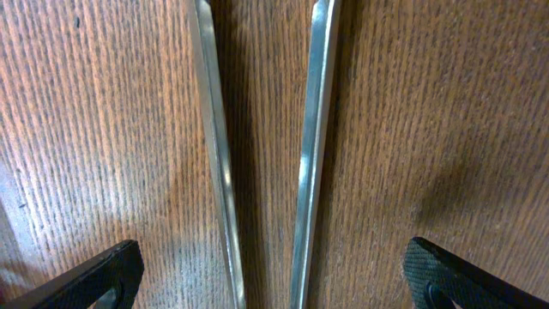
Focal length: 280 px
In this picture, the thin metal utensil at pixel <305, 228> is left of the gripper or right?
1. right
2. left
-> 1.
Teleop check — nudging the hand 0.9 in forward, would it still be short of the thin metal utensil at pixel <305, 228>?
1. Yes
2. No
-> 2.
